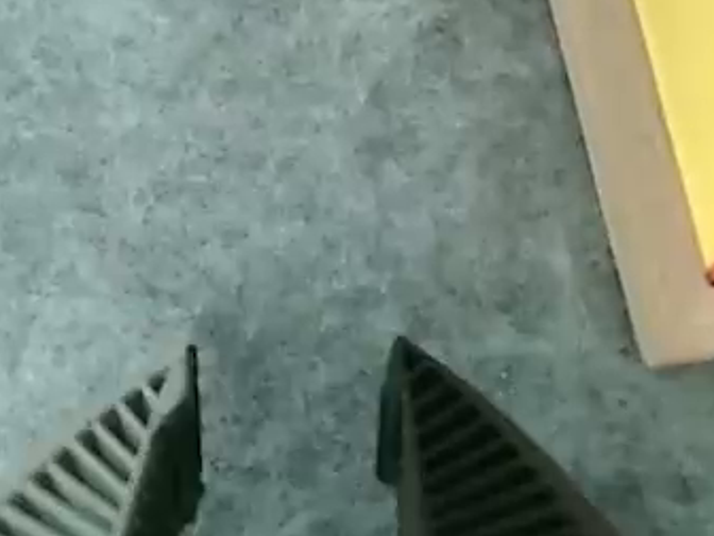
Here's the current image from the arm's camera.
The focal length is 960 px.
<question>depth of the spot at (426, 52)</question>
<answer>0.164 m.</answer>
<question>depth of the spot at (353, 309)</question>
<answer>0.156 m.</answer>
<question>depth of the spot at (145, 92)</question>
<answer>0.164 m.</answer>
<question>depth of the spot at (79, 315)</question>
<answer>0.157 m.</answer>
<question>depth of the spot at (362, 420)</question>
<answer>0.152 m.</answer>
